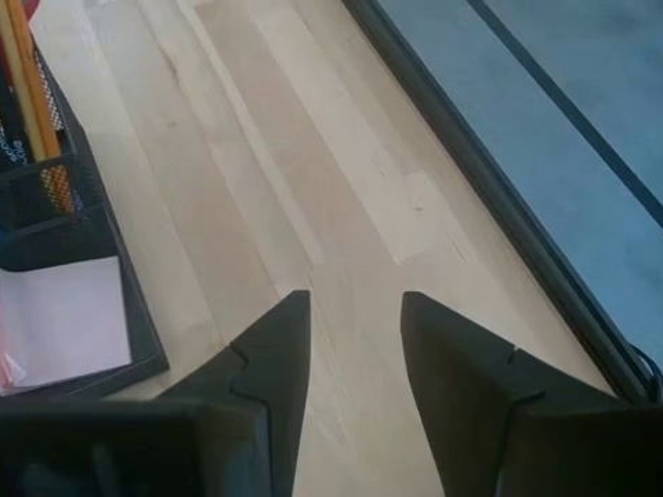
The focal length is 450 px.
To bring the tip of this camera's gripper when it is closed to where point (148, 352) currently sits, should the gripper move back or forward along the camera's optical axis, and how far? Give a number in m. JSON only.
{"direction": "forward", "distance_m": 0.160}

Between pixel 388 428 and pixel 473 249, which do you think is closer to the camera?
pixel 388 428

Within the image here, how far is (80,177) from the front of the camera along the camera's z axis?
0.26m

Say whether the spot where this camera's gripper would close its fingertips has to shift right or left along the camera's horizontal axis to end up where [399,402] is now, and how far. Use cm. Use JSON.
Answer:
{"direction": "right", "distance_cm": 3.8}

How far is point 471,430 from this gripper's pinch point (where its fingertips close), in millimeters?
43

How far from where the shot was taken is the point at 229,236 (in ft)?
1.07

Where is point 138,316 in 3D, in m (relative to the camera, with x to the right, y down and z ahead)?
(-0.120, 0.043, 0.277)

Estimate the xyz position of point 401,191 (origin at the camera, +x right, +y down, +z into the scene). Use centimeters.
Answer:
(5.6, -4.6, 36.6)

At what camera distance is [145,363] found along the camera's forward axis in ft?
0.88

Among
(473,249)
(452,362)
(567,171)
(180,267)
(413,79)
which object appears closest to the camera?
(452,362)

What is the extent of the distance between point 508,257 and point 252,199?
0.668 ft

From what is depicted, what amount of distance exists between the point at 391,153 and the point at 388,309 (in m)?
0.14

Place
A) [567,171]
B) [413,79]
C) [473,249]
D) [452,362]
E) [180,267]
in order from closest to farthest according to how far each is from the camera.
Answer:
[452,362]
[180,267]
[473,249]
[413,79]
[567,171]

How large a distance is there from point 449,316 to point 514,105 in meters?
1.66

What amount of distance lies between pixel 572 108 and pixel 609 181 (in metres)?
0.30

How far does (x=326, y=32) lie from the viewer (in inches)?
16.76

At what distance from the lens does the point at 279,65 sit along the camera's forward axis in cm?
40.0

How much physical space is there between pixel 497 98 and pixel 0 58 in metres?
1.57

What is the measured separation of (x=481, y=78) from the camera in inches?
62.29

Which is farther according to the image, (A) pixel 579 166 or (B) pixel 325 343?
(A) pixel 579 166

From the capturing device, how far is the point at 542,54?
1.69 m

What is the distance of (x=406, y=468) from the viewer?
0.921 feet

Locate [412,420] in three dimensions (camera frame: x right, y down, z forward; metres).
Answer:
(0.052, 0.111, 0.293)

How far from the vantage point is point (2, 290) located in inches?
10.48

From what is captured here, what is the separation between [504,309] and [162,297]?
0.802 feet

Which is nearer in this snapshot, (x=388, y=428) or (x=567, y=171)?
(x=388, y=428)

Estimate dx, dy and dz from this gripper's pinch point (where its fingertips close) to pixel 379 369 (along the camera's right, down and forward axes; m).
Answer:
(0.025, 0.063, 0.194)
